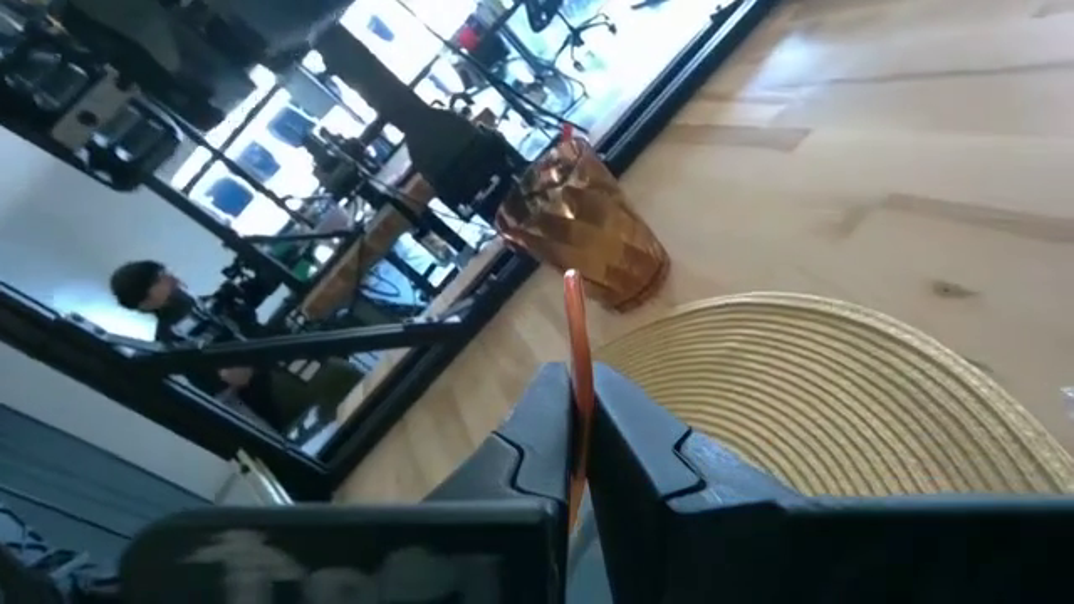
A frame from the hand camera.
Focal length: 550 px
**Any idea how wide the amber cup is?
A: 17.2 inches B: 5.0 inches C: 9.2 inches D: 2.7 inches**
D

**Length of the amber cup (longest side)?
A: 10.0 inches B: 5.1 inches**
B

